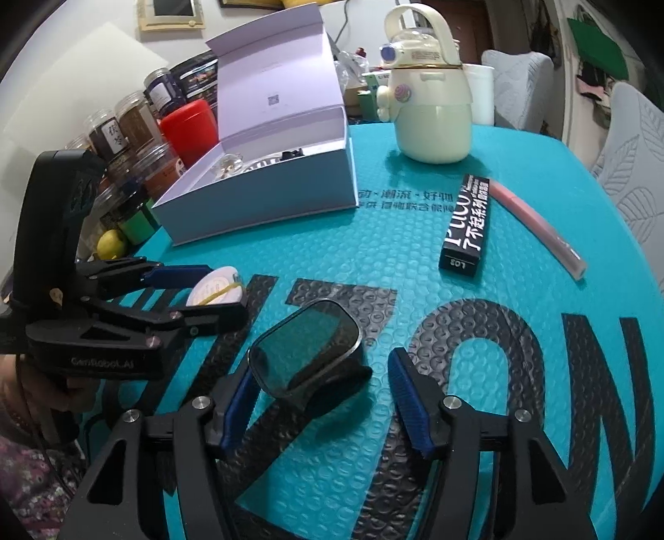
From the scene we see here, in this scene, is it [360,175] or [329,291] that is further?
[360,175]

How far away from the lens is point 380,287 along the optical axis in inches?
6.20

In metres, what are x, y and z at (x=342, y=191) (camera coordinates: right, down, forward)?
(0.013, -0.081, 0.213)

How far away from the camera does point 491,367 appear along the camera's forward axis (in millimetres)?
106

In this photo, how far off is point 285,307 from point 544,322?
0.166 metres

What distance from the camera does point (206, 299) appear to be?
166 mm

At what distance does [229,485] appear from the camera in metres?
0.094

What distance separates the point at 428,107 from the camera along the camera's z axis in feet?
0.638

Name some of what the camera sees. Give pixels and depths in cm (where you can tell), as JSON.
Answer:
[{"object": "cream character jug", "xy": [432, 103], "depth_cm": 18.9}, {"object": "black lettered carton", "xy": [466, 224], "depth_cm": 15.0}, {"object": "box", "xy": [269, 182], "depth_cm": 20.9}, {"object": "red canister", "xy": [188, 129], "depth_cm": 32.3}, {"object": "dark tinted rectangular case", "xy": [306, 357]}, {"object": "pink tube", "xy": [538, 226], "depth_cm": 14.6}]

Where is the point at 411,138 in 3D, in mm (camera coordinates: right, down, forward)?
(93, -159, 239)

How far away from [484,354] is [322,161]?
0.182m

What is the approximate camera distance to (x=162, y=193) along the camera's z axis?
0.326 metres

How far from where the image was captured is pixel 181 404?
13.1cm

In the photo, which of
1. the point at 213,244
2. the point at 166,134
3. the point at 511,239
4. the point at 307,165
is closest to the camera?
the point at 511,239

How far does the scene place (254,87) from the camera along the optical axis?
33.6 cm

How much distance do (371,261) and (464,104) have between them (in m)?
0.201

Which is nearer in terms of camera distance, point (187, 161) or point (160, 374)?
point (160, 374)

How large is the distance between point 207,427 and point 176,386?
0.340 feet
